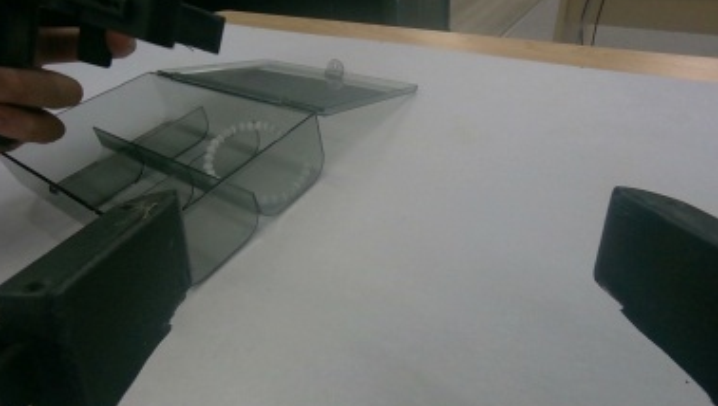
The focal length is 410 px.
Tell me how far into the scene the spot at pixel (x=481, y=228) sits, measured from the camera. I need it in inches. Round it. 9 in
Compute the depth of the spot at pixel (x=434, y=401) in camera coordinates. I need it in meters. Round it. 0.16 m
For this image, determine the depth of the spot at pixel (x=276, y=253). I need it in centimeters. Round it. 23 cm
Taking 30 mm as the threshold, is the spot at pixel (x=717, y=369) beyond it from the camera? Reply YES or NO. YES
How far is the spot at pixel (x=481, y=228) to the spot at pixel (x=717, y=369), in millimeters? 161 mm
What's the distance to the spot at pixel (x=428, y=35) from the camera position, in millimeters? 507 mm
